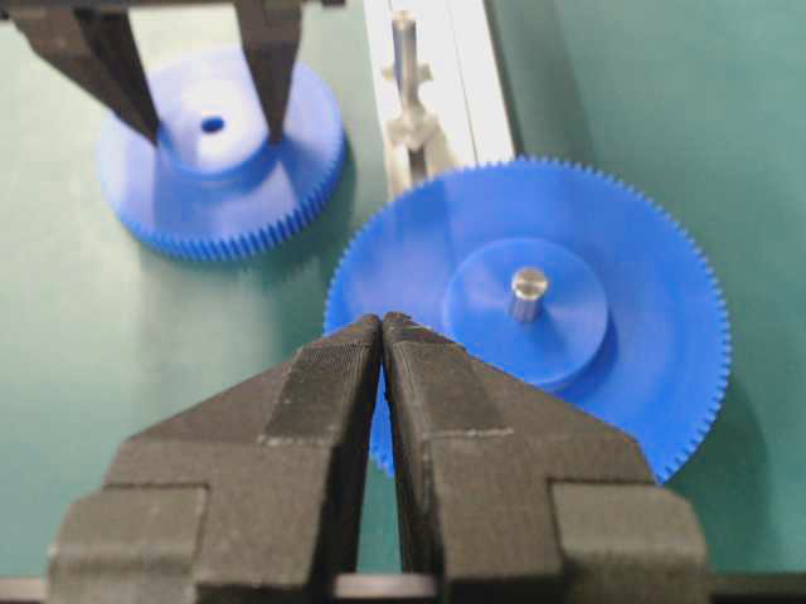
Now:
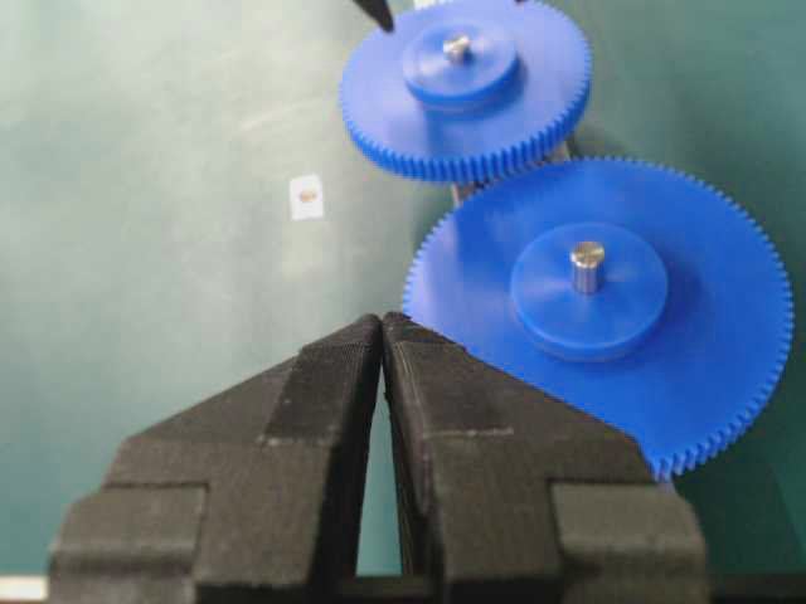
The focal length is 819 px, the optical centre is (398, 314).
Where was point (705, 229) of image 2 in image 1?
[647, 250]
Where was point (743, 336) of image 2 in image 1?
[681, 371]
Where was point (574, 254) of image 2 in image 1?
[515, 283]
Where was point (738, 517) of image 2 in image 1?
hidden
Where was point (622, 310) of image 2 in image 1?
[561, 341]
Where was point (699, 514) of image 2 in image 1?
hidden
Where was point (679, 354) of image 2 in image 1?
[616, 388]
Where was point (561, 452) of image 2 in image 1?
on the gripper
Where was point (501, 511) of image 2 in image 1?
on the gripper
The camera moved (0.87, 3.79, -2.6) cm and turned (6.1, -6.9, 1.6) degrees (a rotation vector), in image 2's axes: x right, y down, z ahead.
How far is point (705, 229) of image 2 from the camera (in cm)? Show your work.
Match in image 1: (647, 250)
Lens distortion: small
With the camera's turn undone = (647, 250) rotated by (-6.1, 6.9, -1.6) degrees = (758, 328)
Disparity in y = 328 - 229 = 99 px
Pixels from centre = 328 - 314 = 14 px
Depth = (focal length * move down - pixels from centre * move ahead) / disparity = (819 * 3.79 - 14 * (-2.6)) / 99 = (3104.01 - (-36.4)) / 99 = 3140.41 / 99 = 31.7 cm
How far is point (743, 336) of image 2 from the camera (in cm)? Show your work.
Match in image 1: (681, 371)
Lens distortion: small
With the camera's turn undone = (681, 371) rotated by (-6.1, 6.9, -1.6) degrees = (804, 455)
Disparity in y = 455 - 336 = 119 px
Pixels from centre = 455 - 314 = 141 px
Depth = (focal length * move down - pixels from centre * move ahead) / disparity = (819 * 3.79 - 141 * (-2.6)) / 119 = (3104.01 - (-366.6)) / 119 = 3470.61 / 119 = 29.2 cm
